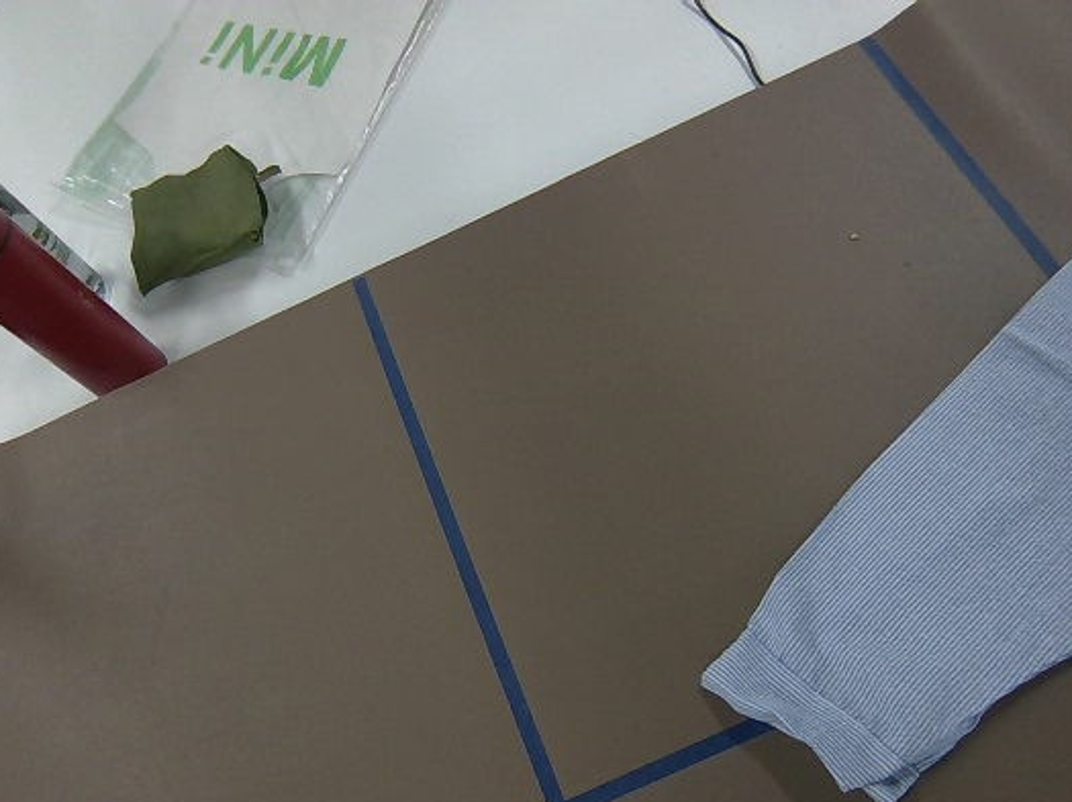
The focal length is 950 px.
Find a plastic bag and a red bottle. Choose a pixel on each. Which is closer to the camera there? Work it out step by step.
Plastic bag: pixel (239, 123), depth: about 90.8 cm
Red bottle: pixel (23, 286), depth: about 66.6 cm
Comparison: 66.6 < 90.8
Closer to the camera: red bottle
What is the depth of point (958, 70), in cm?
64.6
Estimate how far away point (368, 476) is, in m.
0.624
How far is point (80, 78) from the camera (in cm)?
98.1
